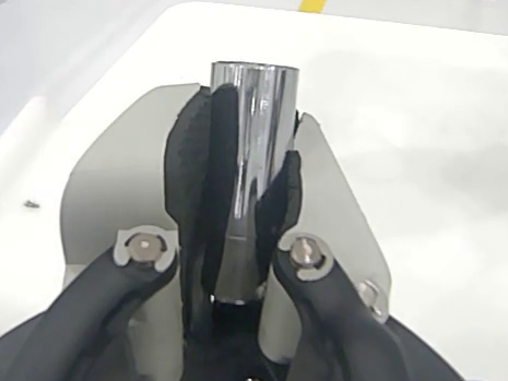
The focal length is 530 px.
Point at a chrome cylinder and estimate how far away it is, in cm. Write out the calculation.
Position in the image: (249, 111)
Opposite edges: (254, 62), (254, 298)
Size in the image = 298 - 62 = 236 px
True size ≈ 4.9 cm
Distance = focal length × true size / size in the image = 530 × 4.9 / 236 = 11.0 cm
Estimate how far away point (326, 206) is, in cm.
10.1
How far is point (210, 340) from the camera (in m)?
0.11
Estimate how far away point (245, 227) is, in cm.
10.6
